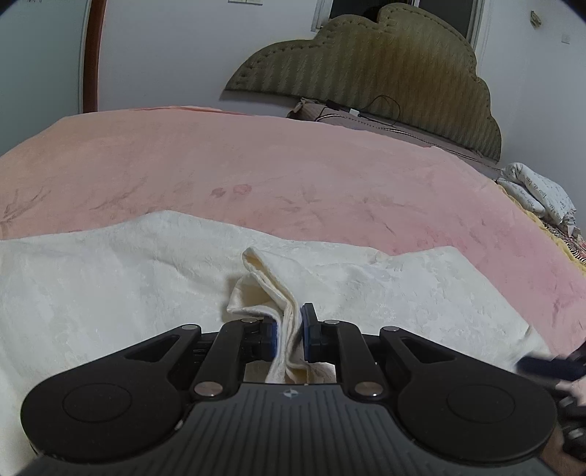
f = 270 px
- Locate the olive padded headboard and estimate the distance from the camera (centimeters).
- <385, 84>, 118 cm
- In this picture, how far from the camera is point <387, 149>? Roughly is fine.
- 56 cm from the camera.
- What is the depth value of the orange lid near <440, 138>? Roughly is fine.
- I don't see any orange lid in this image.
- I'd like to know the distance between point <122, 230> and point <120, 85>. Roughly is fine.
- roughly 127 cm
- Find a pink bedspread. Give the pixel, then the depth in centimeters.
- <293, 172>, 34 cm
